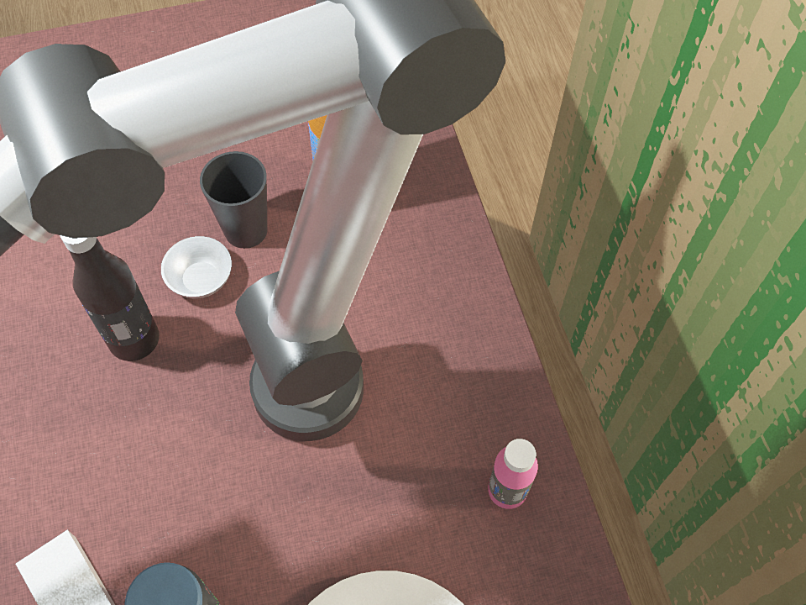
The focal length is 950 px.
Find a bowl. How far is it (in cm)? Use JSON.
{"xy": [196, 267], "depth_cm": 115.1}
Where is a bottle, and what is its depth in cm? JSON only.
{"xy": [112, 299], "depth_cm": 97.5}
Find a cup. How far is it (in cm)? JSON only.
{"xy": [237, 186], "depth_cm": 115.0}
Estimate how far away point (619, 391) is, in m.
1.880
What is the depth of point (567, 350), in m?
2.120
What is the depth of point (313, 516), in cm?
101.1
